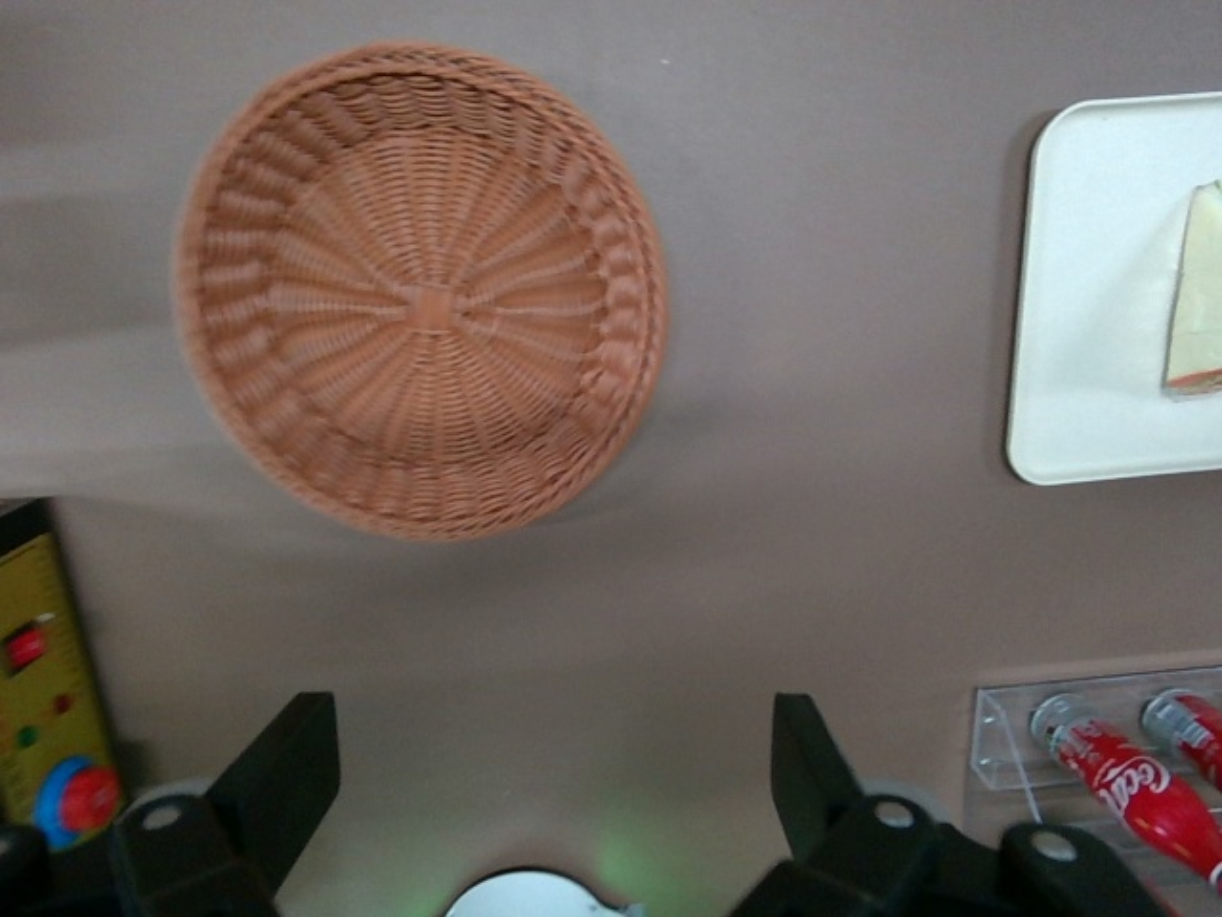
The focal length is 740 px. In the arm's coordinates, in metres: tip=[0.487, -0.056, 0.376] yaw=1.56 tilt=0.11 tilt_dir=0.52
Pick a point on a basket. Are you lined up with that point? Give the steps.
Basket: pixel (422, 276)
Spot straight below the gripper: (565, 411)
Error right in the image ≈ -0.090 m
Error up in the image ≈ 0.091 m
Image right, in the arm's axes = (cos(yaw), sin(yaw)) = (cos(1.56), sin(1.56)) = (0.011, 1.000)
Image up, in the arm's axes = (-sin(yaw), cos(yaw)) = (-1.000, 0.011)
Move = error right × image right + error up × image up = -0.090 × (0.011, 1.000) + 0.091 × (-1.000, 0.011) = (-0.092, -0.089) m
Goal = tip + move = (0.487, -0.056) + (-0.092, -0.089) = (0.395, -0.145) m
Distance to move = √((-0.092)² + (-0.089)²) = 0.128 m
Lined up (within 0.02 m)? 0.128 ≥ 0.02, so no
